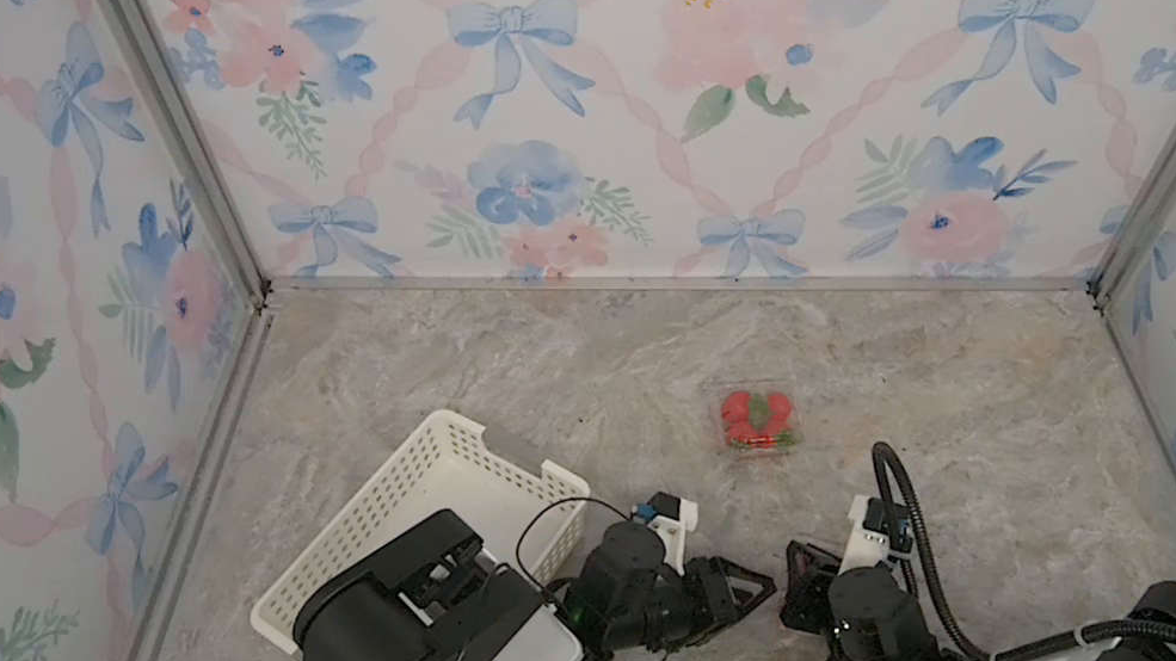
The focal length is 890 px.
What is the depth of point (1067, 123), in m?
1.07
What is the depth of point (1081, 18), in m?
0.98
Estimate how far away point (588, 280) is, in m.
1.27
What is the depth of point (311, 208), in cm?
117.9
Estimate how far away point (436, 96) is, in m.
1.05
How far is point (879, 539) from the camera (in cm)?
81.2
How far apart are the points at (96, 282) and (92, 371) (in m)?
0.09
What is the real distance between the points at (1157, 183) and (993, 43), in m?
0.31
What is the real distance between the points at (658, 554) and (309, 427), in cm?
52.8
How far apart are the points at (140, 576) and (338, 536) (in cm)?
26.9
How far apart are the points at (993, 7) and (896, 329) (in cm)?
40.9
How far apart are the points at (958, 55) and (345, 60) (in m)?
0.70
